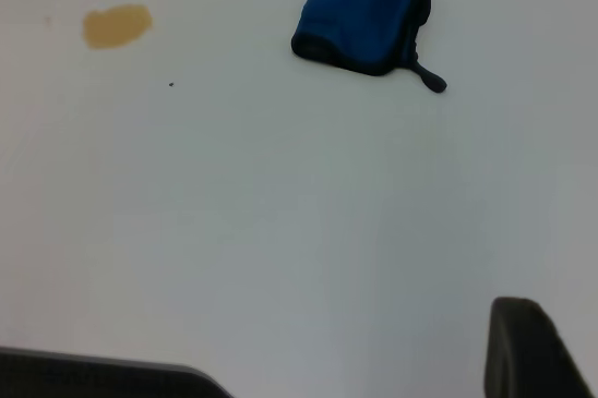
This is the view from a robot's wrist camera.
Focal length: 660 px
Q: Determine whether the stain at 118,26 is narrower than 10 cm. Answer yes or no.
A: Yes
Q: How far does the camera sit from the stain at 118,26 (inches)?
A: 25.1 in
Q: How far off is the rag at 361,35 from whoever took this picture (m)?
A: 0.617 m
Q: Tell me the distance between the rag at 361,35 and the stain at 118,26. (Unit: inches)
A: 9.2 in
